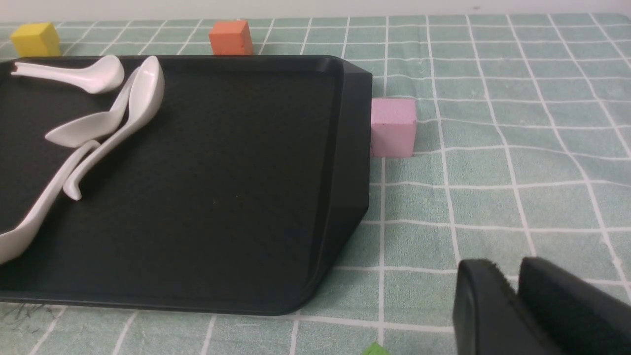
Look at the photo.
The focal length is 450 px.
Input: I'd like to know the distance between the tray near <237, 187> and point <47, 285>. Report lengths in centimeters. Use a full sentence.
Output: The distance separating the tray near <237, 187> and point <47, 285> is roughly 13.9 centimeters.
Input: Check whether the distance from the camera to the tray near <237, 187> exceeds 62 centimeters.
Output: No.
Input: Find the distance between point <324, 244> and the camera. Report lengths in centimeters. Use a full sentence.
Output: The z-distance from the camera to point <324, 244> is 27.5 centimeters.
